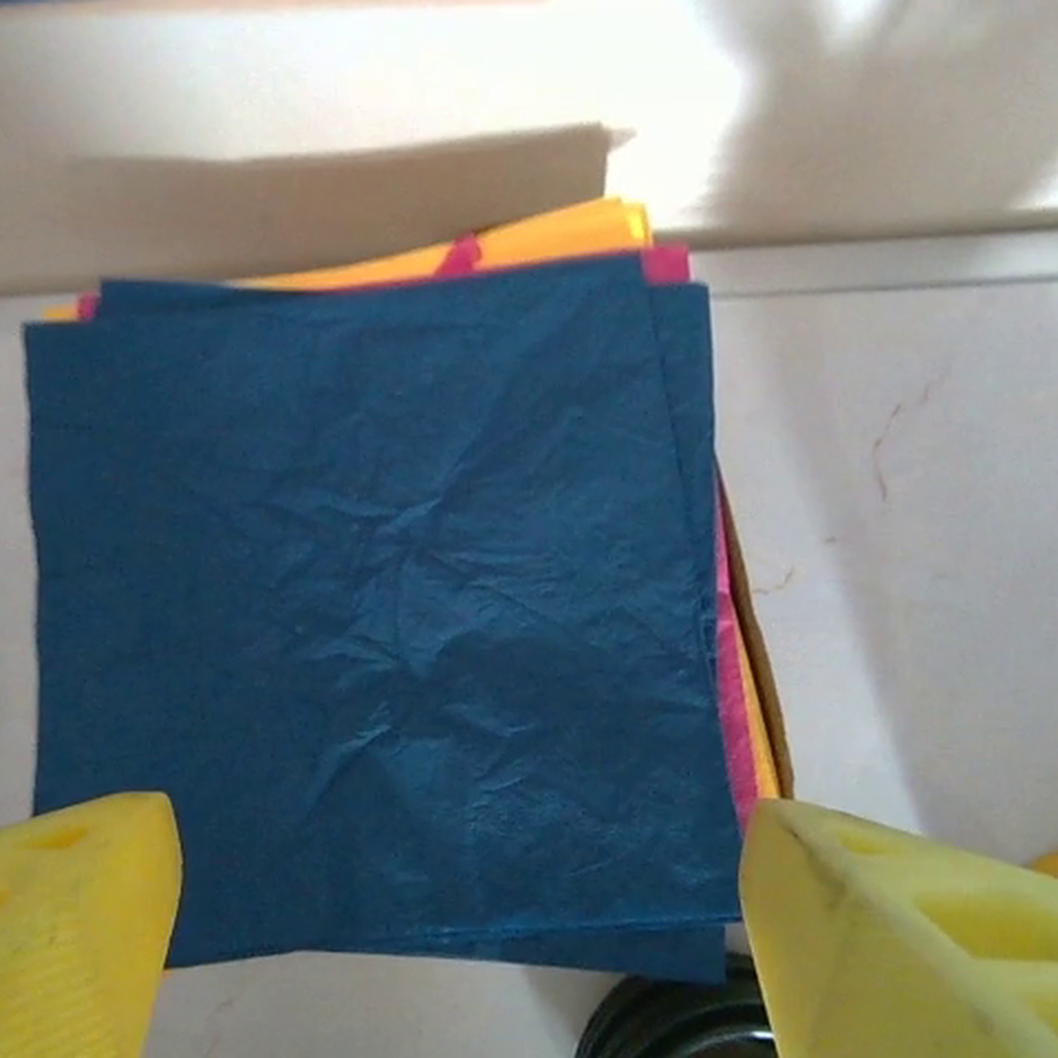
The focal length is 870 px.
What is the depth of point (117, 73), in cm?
27.1
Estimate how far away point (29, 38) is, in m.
0.258
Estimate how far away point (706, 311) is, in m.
0.267
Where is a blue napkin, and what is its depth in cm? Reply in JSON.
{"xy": [378, 545], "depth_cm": 25.9}
